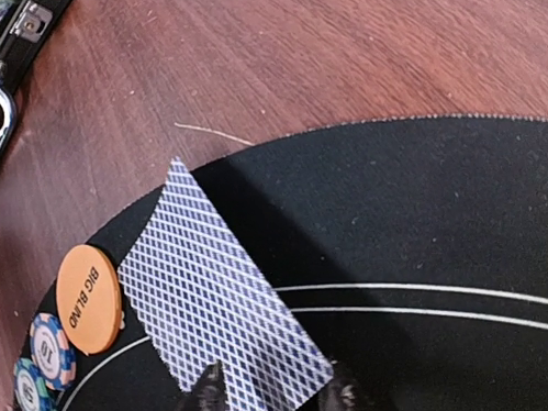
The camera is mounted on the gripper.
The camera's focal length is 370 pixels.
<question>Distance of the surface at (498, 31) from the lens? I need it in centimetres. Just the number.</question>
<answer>8.8</answer>
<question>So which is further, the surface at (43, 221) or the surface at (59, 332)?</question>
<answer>surface at (43, 221)</answer>
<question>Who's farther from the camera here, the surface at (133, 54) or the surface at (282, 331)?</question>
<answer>surface at (133, 54)</answer>
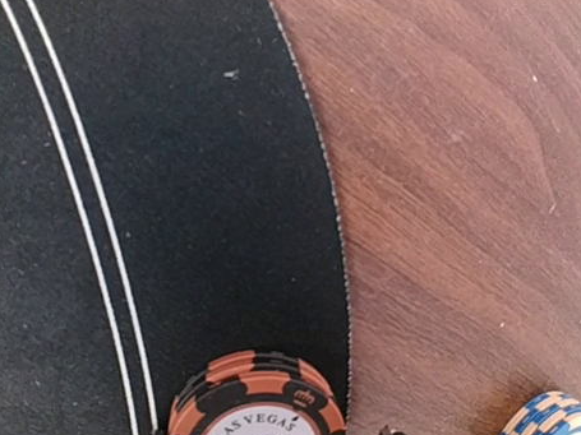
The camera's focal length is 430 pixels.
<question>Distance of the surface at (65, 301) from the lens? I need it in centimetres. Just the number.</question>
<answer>8.2</answer>
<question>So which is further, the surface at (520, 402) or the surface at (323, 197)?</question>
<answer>surface at (520, 402)</answer>
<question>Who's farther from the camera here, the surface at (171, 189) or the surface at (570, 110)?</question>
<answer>surface at (570, 110)</answer>
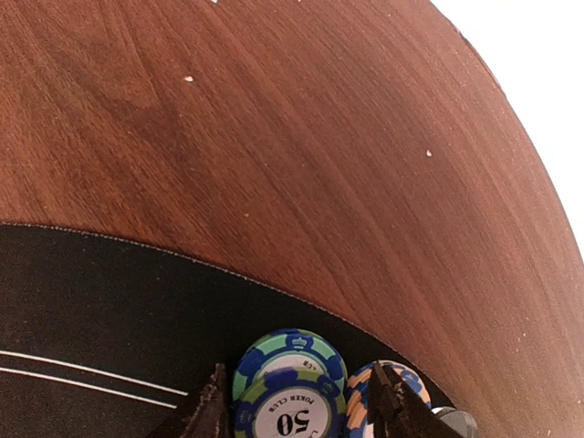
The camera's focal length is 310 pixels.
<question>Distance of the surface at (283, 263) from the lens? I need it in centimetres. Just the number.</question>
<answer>11.3</answer>
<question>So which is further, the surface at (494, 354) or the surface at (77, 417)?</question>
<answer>surface at (494, 354)</answer>
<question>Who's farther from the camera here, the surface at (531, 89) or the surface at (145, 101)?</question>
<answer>surface at (531, 89)</answer>
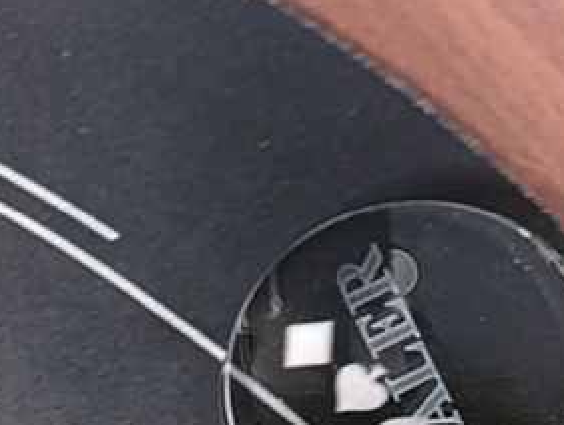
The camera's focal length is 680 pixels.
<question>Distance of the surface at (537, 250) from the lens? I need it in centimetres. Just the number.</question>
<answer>10.1</answer>
